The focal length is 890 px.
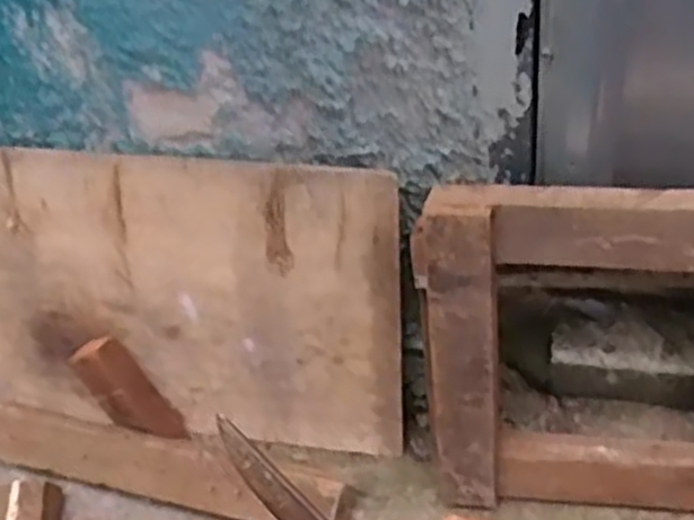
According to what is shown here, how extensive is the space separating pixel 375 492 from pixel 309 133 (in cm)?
38.8

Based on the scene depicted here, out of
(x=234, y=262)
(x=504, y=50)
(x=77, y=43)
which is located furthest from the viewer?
(x=234, y=262)

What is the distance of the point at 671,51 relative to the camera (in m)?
0.723

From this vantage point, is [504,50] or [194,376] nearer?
[504,50]

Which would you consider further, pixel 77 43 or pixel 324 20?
pixel 77 43

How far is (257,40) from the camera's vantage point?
0.784 meters

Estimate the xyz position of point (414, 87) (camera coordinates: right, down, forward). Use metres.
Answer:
(0.060, -0.151, 0.784)

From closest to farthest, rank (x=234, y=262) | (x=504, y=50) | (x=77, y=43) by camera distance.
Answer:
(x=504, y=50)
(x=77, y=43)
(x=234, y=262)

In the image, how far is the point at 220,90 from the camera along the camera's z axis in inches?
33.30

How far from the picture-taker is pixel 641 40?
27.92 inches

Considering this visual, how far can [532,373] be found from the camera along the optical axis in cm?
97.7

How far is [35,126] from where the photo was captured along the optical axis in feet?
3.049

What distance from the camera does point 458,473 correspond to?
0.893 m

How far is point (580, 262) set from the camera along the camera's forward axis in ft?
2.488

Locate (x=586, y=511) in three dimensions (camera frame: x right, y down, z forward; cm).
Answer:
(24.9, 26.3, 90.0)

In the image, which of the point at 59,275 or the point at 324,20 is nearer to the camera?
the point at 324,20

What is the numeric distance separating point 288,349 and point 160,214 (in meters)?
0.194

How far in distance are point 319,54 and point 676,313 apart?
19.28 inches

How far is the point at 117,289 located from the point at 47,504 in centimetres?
24.1

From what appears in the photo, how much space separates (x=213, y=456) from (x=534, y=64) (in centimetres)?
51.4

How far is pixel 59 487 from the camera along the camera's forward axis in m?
1.008

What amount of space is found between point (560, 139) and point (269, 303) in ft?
1.182

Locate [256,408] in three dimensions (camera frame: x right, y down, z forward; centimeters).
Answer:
(-10.1, 16.9, 102.1)
